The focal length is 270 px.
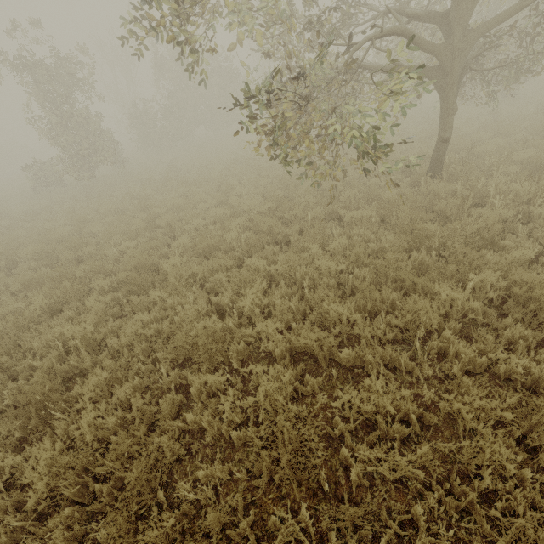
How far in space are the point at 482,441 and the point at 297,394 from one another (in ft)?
6.78

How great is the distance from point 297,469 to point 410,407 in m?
1.45

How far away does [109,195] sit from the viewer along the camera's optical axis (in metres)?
14.0

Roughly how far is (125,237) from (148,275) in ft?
10.8

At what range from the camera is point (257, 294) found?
197 inches

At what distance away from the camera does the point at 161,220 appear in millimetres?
8781

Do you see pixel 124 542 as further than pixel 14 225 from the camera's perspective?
No

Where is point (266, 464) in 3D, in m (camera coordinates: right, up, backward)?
(-0.06, -2.04, -2.89)

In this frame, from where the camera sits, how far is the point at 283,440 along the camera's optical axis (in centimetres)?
313

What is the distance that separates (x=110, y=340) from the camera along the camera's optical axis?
479 centimetres

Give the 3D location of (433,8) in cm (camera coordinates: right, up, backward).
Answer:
(570, 929, -957)

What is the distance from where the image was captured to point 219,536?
9.08ft

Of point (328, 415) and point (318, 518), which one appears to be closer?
point (318, 518)

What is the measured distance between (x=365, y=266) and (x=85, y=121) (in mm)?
16207

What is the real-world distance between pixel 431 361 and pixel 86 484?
475cm

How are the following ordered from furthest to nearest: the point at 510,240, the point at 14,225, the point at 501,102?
the point at 501,102 > the point at 14,225 > the point at 510,240

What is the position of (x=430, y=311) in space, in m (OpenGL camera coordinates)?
(2.15, -0.54, -3.70)

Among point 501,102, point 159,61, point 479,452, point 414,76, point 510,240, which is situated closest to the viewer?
point 479,452

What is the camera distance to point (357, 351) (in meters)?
3.90

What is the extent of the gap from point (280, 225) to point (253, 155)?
9257mm

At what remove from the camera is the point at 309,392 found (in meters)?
3.75

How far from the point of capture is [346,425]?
3234 mm

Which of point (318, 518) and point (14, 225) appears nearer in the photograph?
point (318, 518)
